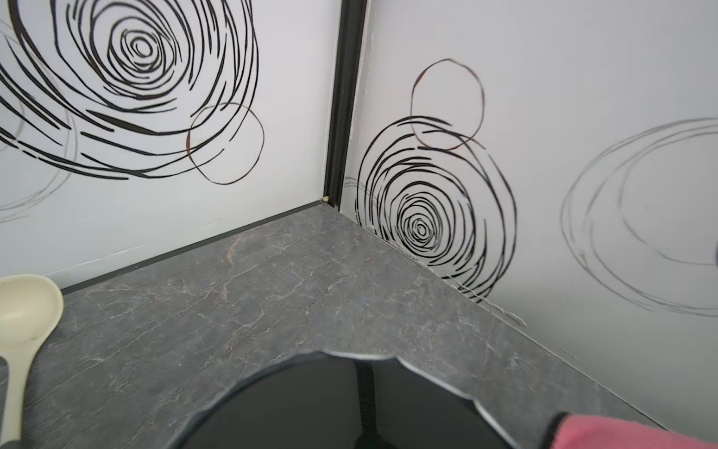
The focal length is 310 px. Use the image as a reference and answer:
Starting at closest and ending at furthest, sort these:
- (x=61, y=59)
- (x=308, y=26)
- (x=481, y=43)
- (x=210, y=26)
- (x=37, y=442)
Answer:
1. (x=37, y=442)
2. (x=61, y=59)
3. (x=210, y=26)
4. (x=481, y=43)
5. (x=308, y=26)

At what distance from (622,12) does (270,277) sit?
47.1 centimetres

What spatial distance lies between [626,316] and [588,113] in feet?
0.758

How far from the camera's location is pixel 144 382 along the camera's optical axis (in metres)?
0.280

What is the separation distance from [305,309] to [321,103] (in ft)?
1.150

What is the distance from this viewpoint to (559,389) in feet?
1.158

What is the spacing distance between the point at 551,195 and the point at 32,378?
0.589m

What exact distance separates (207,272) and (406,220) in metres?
0.344

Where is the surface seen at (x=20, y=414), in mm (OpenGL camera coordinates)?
(-276, -144, -229)

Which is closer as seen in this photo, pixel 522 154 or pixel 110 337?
pixel 110 337

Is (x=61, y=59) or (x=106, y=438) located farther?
(x=61, y=59)

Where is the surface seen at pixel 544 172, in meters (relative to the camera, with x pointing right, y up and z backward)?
(0.233, 0.060, -0.409)

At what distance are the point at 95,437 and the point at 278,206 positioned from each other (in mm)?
407

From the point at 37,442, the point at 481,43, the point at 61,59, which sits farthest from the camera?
the point at 481,43

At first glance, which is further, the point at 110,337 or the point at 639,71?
the point at 639,71

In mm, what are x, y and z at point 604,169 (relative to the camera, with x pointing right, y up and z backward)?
(275, 56, -368)

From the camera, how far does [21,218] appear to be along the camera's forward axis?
32.8 cm

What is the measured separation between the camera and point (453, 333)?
1.296 ft

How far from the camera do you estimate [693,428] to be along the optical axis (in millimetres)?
369

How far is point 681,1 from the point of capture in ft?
0.998

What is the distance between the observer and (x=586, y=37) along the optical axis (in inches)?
13.88

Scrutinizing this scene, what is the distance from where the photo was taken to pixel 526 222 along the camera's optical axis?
43.8 centimetres

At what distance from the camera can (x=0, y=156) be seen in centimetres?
30.1
